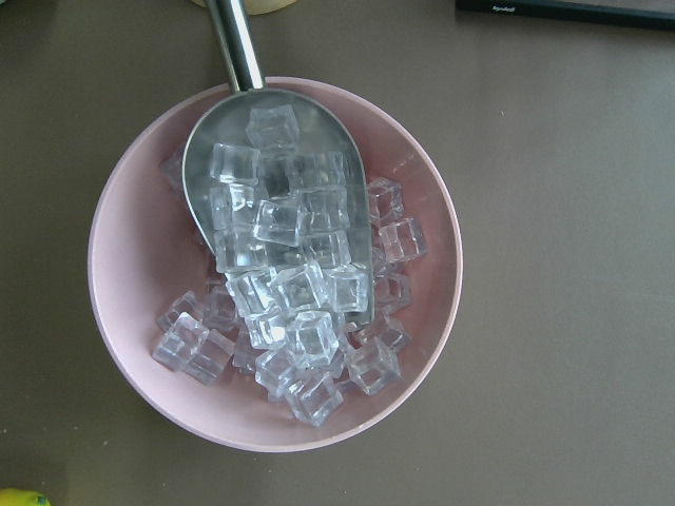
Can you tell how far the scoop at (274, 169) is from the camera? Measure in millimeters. 274 millimeters
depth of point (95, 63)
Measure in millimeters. 358 millimeters
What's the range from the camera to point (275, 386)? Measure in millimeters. 279 millimeters
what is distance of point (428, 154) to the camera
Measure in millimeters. 357 millimeters
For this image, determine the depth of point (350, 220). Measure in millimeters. 273 millimeters
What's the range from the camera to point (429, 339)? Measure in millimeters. 269 millimeters
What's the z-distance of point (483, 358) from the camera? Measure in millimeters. 355 millimeters
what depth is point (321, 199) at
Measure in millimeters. 270 millimeters
